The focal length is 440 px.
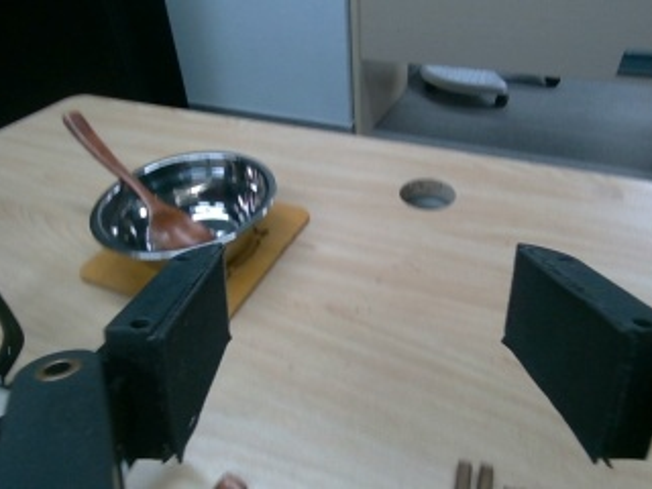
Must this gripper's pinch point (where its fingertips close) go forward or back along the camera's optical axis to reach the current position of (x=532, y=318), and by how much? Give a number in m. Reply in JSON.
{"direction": "back", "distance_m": 0.022}

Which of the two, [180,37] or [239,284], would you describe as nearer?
[239,284]

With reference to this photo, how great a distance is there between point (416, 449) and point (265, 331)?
11.8cm

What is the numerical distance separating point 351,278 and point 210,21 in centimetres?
164.2

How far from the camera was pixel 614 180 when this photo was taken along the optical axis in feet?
1.296

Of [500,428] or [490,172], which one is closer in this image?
[500,428]

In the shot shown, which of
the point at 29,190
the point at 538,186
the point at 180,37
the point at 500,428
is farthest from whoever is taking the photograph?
the point at 180,37

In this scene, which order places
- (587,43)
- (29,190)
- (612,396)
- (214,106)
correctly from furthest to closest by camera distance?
1. (214,106)
2. (587,43)
3. (29,190)
4. (612,396)

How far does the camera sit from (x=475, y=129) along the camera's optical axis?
1738 mm

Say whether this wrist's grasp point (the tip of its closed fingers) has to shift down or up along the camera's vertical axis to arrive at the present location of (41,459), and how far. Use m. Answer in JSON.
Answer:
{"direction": "down", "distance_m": 0.017}

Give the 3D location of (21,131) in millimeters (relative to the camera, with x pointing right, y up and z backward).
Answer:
(-388, 144, -564)

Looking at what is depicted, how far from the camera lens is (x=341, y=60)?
60.05 inches

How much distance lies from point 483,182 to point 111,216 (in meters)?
0.317

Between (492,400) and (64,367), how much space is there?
0.230 meters

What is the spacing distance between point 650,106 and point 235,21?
5.547 feet

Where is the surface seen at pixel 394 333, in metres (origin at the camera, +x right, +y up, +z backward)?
(0.044, -0.057, -0.282)

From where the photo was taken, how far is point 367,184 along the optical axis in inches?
16.39

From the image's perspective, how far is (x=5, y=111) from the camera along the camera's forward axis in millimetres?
1353

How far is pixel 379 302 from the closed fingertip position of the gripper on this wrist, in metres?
0.196

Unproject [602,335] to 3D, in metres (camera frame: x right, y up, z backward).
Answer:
(0.044, -0.015, -0.070)

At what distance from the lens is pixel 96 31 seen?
1.410m

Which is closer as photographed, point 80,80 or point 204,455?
point 204,455

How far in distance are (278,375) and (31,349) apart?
169mm

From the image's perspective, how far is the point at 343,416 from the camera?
242 mm

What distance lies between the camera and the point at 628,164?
4.873 ft

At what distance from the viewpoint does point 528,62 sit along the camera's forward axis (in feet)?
4.280

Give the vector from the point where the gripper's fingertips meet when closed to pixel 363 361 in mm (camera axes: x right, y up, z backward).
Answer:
(13, -65, -156)
